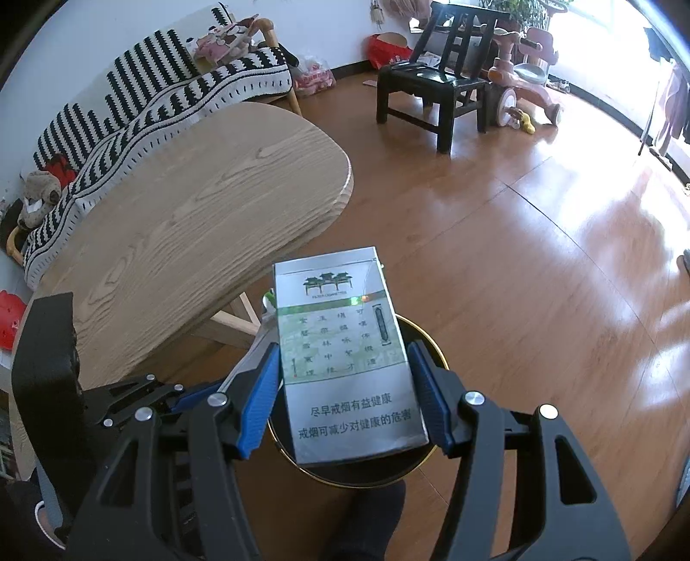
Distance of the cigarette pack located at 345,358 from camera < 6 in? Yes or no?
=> yes
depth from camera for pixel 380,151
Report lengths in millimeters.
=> 966 mm or so.
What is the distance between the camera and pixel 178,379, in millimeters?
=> It's roughly 616 mm from the lens.
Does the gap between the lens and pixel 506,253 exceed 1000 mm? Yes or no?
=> no
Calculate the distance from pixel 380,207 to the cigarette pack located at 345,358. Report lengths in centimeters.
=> approx 75.2 cm
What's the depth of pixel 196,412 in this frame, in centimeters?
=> It's roughly 6.4 cm from the lens.
